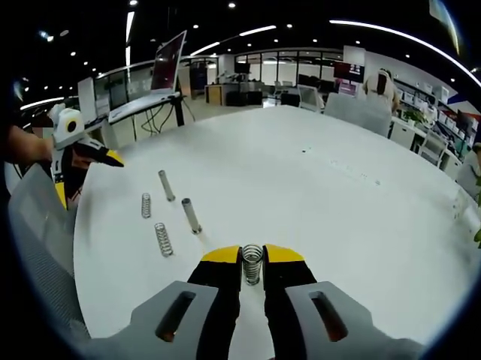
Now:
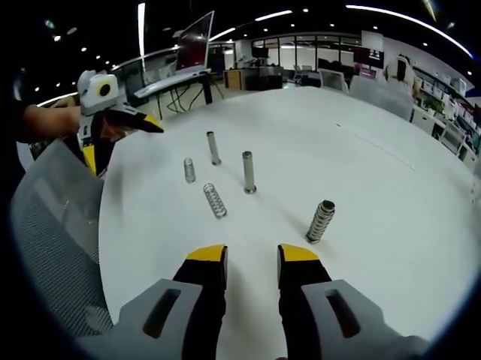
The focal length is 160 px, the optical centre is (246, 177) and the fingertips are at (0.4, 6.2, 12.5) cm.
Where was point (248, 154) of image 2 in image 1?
[187, 201]
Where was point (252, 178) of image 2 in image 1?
[195, 222]
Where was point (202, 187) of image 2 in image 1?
[154, 225]
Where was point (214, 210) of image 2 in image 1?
[162, 248]
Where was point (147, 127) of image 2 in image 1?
[109, 161]
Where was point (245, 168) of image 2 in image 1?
[187, 213]
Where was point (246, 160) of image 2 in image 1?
[186, 207]
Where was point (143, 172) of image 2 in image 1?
[109, 202]
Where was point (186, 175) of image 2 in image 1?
[142, 210]
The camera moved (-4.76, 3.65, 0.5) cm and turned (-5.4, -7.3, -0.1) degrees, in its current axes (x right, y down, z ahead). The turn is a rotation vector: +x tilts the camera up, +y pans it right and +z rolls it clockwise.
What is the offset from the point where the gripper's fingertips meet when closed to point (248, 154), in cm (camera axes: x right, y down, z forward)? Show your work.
Match in image 1: (187, 201)
Lens distortion: too large to triangulate
Depth by eye ≈ 18.0 cm
Right of the camera = (x - centre x) * depth / focal length = (248 - 246) * 18.0 / 160 = 0.2 cm
Down from the camera = (y - centre y) * depth / focal length = (154 - 177) * 18.0 / 160 = -2.6 cm
Offset = (right, down, depth) - fingertips = (0.2, -2.6, 18.0) - (0.4, 6.2, 12.5) = (-0.2, -8.8, 5.5) cm
If I closed now, would that point be between the fingertips? no
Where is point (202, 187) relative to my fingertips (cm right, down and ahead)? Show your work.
Match in image 1: (154, 225)
Lens distortion: too large to triangulate
Depth by eye ≈ 22.8 cm
Right of the camera ≈ -6.5 cm
Down from the camera ≈ 1.5 cm
Offset = (right, down, depth) - fingertips = (-6.5, 1.5, 22.8) - (0.4, 6.2, 12.5) = (-6.9, -4.7, 10.3) cm
If I closed now, would that point be between the fingertips? no
